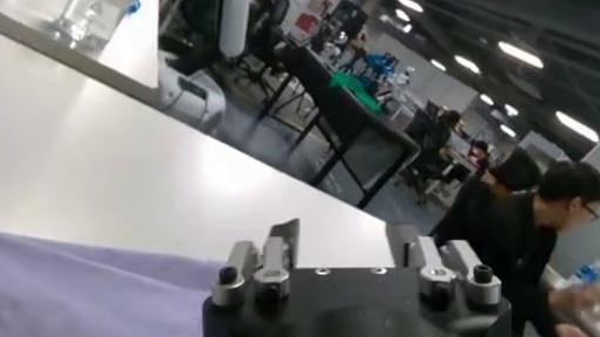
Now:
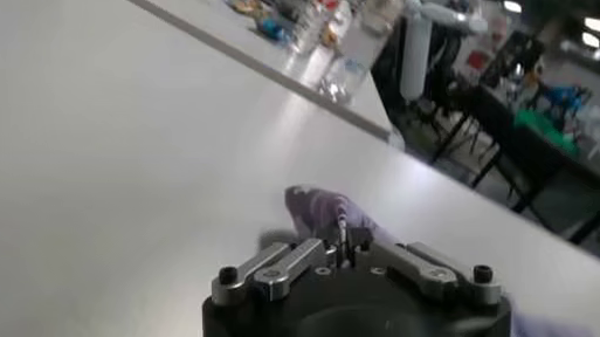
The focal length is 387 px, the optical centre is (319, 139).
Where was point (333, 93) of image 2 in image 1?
[76, 37]
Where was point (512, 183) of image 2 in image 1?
[329, 139]
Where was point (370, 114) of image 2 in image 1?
[129, 66]
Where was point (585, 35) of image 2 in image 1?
[398, 11]
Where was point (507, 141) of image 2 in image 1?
[322, 101]
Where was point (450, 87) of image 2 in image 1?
[277, 46]
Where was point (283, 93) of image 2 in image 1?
out of view
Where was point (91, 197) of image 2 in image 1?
out of view
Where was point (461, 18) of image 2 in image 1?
out of view
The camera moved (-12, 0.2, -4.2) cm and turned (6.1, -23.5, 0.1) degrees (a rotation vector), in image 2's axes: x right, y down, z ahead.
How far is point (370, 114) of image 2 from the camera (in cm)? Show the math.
Same point in image 1: (129, 66)
Lens distortion: small
Without the rotation = (129, 66) rotated by (-6.1, 23.5, -0.1) degrees = (302, 114)
Parallax in x = 302 - 370 = -68 px
Pixels from centre = 302 - 319 = -17 px
Depth = (focal length · move right - pixels from centre · move ahead) / parallax = (387 · (-12) - (-17) · (-4.2)) / (-68) = (-4644 - 71.4) / (-68) = -4715.4 / (-68) = 69.3 cm
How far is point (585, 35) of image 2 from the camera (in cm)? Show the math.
Same point in image 1: (398, 11)
Lens distortion: small
Without the rotation = (398, 11) rotated by (-6.1, 23.5, -0.1) degrees = (584, 36)
Parallax in x = 584 - 585 = -1 px, too small to triangulate
Depth ≈ 647.7 cm
